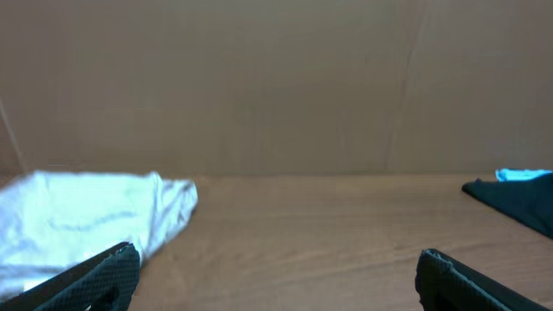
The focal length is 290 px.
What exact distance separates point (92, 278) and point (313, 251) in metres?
0.422

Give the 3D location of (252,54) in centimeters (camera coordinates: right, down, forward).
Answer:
(-4.7, -19.8, 57.3)

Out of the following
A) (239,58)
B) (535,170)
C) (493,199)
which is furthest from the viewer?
(535,170)

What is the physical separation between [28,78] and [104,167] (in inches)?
8.27

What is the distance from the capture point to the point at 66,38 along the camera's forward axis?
521 millimetres

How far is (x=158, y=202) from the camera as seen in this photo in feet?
1.594

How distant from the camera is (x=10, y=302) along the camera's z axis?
0.058 m

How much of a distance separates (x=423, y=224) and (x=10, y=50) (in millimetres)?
813

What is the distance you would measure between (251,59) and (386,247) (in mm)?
425

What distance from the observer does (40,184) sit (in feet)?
1.604

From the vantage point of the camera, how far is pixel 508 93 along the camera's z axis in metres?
0.692

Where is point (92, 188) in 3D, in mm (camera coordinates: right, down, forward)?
(-320, 58, 507)

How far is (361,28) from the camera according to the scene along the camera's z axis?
0.582 meters

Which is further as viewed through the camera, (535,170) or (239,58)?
(535,170)

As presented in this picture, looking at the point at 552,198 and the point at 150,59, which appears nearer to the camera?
the point at 150,59

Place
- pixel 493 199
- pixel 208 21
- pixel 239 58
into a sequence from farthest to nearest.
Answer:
1. pixel 493 199
2. pixel 239 58
3. pixel 208 21

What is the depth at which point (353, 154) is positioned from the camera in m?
0.701

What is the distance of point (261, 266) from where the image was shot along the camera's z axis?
429 mm

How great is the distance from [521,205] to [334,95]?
45.7 cm

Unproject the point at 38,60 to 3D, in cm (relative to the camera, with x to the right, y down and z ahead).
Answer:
(-43.4, -17.2, 53.2)

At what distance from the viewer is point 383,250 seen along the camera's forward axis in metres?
0.474

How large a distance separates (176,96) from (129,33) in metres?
0.137
